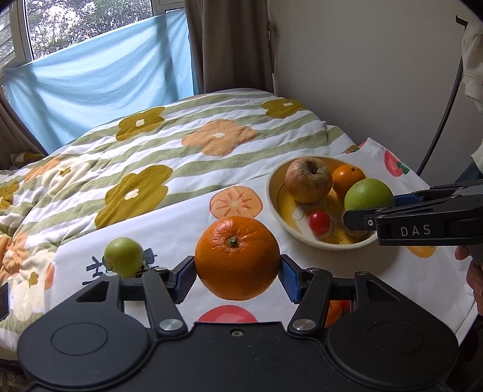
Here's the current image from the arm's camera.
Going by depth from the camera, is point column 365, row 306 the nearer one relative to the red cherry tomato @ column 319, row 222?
Yep
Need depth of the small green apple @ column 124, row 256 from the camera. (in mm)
Roughly 258mm
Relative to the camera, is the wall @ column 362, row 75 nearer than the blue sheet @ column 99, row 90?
Yep
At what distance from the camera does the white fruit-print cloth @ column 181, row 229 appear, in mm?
Roughly 334mm
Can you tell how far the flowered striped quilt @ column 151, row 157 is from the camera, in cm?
Roughly 79.6cm
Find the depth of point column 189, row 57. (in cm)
Roughly 124.8cm
